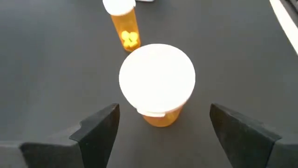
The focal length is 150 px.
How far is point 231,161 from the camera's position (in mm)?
83

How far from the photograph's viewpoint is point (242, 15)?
0.20 m

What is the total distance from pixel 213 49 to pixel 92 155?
16.7 cm

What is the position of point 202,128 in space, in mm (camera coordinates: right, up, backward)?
(49, -41, -142)

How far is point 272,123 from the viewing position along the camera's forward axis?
0.453ft

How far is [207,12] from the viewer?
203 millimetres

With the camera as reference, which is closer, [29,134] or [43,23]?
[29,134]

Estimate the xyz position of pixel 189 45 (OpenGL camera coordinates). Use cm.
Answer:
(4.7, 4.9, -18.3)

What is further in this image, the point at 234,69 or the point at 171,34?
the point at 171,34

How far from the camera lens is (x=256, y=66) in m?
0.16

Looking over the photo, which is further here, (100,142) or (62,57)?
(62,57)

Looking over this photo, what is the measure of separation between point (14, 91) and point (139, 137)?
6.38 inches

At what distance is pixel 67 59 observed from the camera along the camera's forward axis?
19.1cm

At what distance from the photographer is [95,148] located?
7.2 centimetres

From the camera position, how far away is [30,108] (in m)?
0.17

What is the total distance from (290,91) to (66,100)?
233 mm

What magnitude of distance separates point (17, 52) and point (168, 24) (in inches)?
8.25
